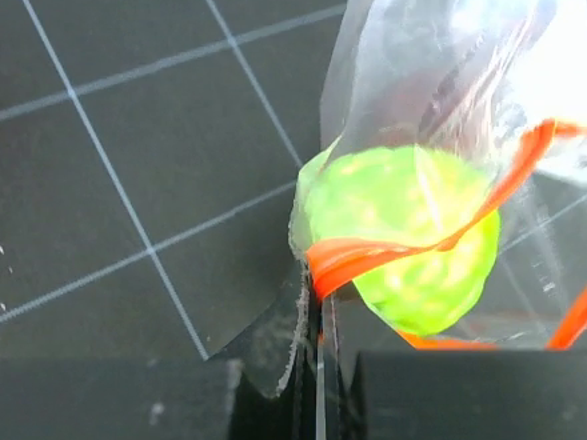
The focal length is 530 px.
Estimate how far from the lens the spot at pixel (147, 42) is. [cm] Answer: The picture puts the spot at pixel (147, 42) at a depth of 34.5 cm.
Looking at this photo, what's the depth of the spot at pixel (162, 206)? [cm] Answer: In camera coordinates, the spot at pixel (162, 206) has a depth of 31.8 cm.
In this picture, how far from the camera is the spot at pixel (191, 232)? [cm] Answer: The picture puts the spot at pixel (191, 232) at a depth of 31.8 cm.
